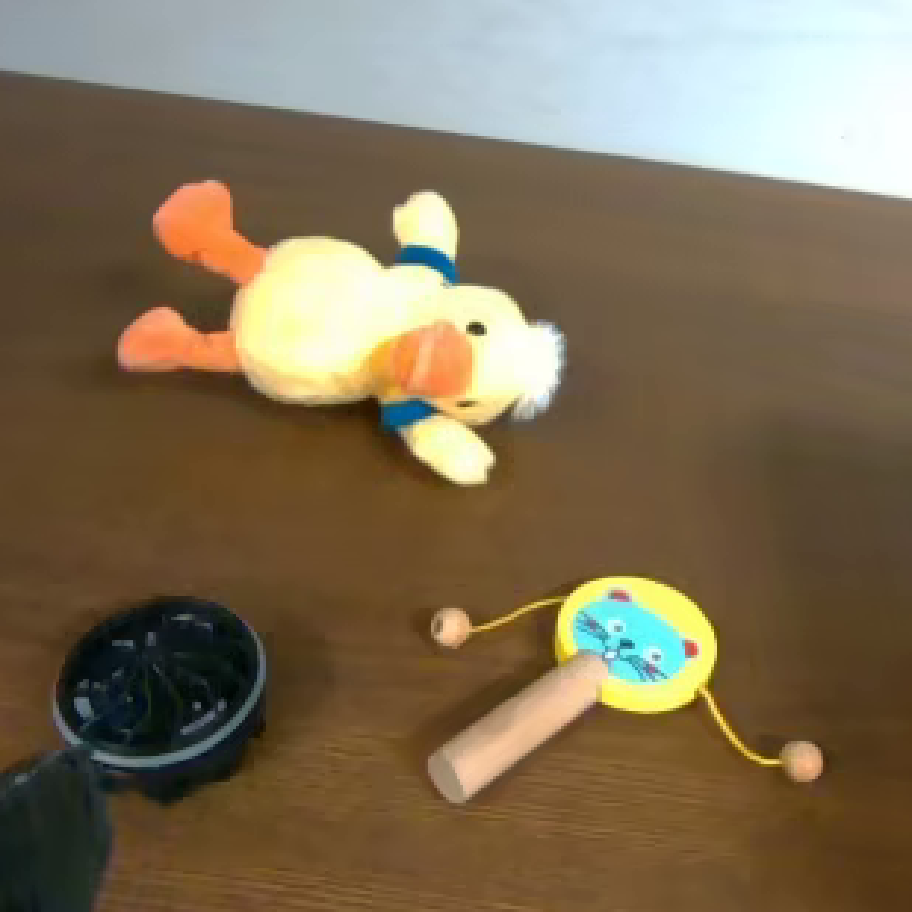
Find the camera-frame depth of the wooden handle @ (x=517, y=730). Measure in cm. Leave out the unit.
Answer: 25
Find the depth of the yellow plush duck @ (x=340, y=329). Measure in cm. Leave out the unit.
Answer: 34
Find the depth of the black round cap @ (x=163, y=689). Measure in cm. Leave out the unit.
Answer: 24
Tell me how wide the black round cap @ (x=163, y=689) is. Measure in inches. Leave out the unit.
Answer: 2
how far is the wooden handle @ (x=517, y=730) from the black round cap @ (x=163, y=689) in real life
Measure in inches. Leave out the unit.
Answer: 4
